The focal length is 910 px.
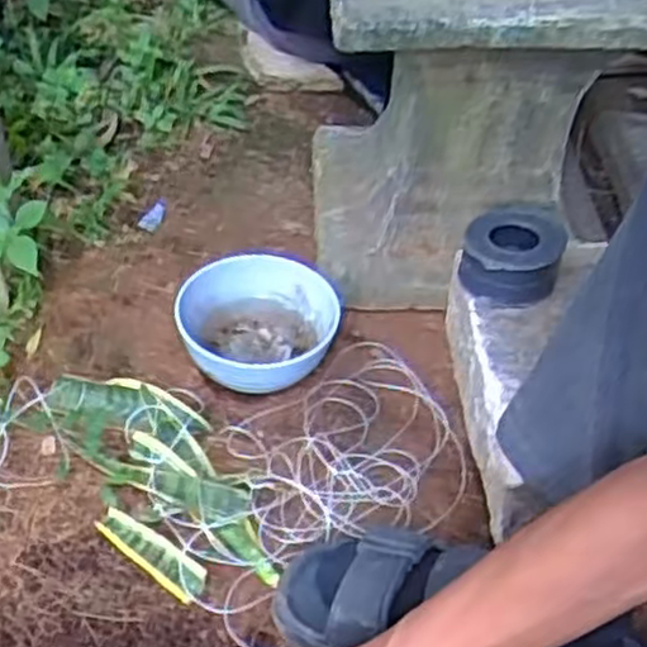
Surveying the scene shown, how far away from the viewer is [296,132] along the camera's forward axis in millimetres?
1204

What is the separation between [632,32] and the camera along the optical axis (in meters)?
0.78

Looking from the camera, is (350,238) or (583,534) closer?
(583,534)

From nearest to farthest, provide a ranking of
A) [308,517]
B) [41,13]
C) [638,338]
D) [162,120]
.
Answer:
[638,338], [308,517], [162,120], [41,13]

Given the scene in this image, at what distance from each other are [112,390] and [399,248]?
1.088 feet

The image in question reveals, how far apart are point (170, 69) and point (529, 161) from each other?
1.818 ft

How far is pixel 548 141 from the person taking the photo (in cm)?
92.7

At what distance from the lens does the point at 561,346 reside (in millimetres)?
537

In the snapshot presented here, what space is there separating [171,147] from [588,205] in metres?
0.51

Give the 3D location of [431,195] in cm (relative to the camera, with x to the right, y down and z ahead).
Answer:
(10.6, -12.6, 95.1)

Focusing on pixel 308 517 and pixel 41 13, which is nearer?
pixel 308 517

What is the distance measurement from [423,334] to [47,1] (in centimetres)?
84.2

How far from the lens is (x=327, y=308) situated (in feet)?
2.90

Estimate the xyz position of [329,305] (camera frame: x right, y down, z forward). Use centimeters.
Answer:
(0.5, -1.6, 88.1)

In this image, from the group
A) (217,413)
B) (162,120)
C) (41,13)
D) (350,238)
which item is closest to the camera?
(217,413)

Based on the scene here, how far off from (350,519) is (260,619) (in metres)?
0.12

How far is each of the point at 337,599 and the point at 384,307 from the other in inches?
14.54

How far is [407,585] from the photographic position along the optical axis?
2.140ft

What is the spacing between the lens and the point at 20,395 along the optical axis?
0.83m

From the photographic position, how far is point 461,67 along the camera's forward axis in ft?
2.85

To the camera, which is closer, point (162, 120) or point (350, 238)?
point (350, 238)

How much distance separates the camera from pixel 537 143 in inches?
36.58

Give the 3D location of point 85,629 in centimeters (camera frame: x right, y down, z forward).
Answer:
(-17.6, 22.7, 64.6)
